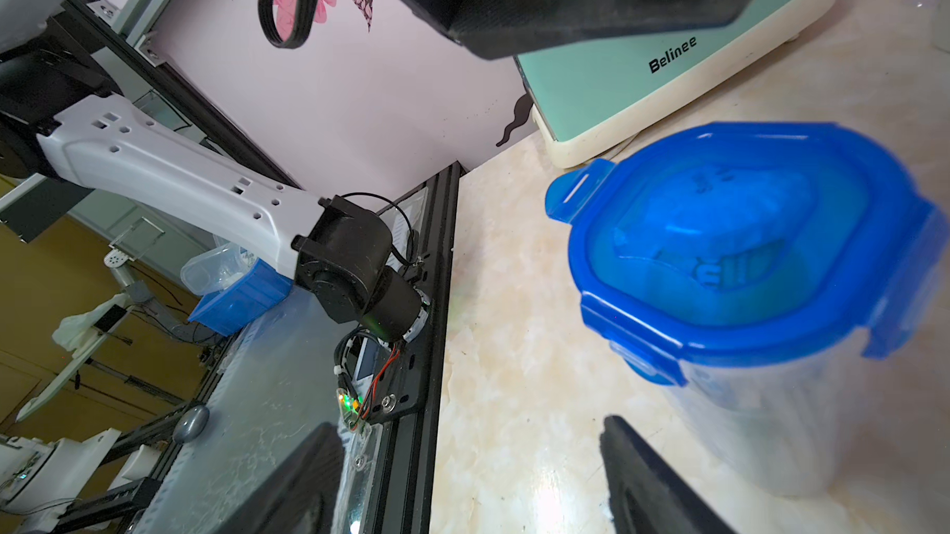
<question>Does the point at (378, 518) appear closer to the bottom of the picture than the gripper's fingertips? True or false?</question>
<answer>True.</answer>
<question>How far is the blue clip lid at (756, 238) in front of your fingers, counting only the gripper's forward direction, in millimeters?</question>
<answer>25 mm.</answer>
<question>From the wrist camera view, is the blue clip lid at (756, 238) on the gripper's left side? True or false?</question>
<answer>False</answer>
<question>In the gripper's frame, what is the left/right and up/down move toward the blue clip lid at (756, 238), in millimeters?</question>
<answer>Right: 79 mm / up: 45 mm.</answer>
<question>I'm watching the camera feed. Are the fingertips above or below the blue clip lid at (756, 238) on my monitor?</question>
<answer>Below.</answer>
